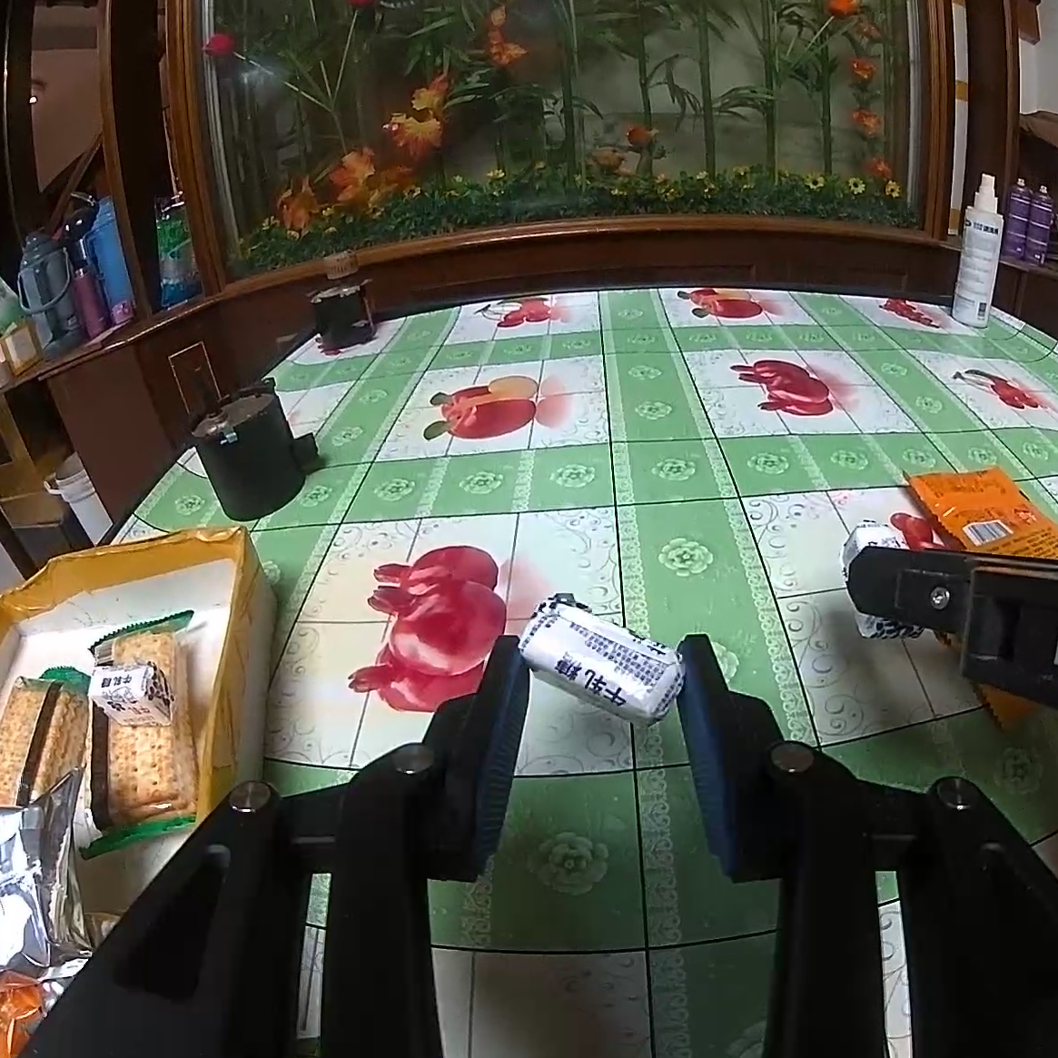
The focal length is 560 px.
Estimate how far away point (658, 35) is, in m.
0.92
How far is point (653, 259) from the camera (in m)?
1.14
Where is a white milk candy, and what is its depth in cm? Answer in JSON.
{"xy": [602, 673], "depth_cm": 10.9}
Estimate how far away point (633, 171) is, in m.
1.10
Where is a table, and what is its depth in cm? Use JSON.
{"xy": [670, 440], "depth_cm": 32.0}
